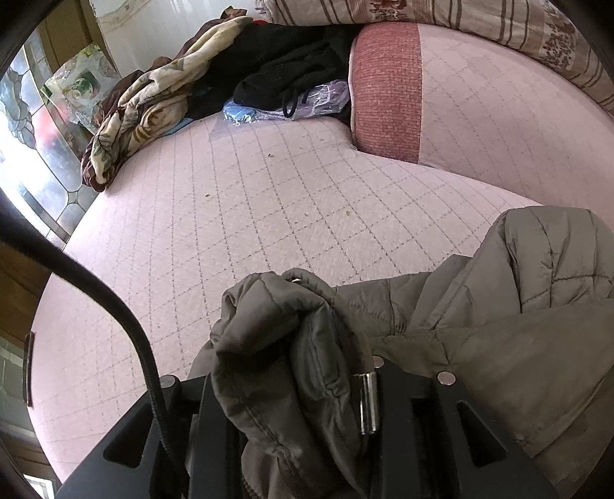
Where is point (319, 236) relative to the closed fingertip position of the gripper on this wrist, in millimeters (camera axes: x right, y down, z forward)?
(13, -54, 92)

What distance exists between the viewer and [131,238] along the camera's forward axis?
0.260 meters

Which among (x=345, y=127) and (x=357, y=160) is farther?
(x=345, y=127)

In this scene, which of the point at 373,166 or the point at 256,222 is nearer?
the point at 256,222

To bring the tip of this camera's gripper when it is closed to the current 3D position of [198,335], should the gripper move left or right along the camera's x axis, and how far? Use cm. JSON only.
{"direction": "left", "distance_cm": 9.1}

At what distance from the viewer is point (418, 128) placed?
0.251 metres

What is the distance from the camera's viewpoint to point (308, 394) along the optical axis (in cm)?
6.6

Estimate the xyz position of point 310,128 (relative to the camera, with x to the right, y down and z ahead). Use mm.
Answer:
(8, -192, 318)

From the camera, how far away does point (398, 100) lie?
24.0 cm

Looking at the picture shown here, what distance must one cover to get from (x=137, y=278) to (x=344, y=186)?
26.2cm

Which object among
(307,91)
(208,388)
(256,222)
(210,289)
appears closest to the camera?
(208,388)

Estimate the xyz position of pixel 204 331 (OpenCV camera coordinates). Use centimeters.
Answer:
(-8.6, 6.5, 18.2)

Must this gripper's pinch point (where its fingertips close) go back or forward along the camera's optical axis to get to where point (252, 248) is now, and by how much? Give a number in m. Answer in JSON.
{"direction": "forward", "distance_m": 0.092}

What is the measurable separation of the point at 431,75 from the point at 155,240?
40.1 cm

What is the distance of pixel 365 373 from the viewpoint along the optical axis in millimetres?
73

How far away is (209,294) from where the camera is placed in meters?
0.201

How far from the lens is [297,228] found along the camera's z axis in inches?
9.05

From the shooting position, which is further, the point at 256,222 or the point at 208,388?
the point at 256,222

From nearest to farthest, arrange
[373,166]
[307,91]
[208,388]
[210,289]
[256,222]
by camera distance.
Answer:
[208,388] < [210,289] < [256,222] < [373,166] < [307,91]

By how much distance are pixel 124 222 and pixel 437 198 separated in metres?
0.433

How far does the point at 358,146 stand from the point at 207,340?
328 mm

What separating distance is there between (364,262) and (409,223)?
0.222 feet

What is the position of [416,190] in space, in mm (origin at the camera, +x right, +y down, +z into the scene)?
(130, -76, 245)

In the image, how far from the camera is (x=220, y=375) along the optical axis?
0.065 metres

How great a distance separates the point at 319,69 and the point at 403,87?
6.36 inches

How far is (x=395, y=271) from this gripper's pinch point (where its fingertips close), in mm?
102

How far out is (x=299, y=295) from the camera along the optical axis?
8.5 centimetres
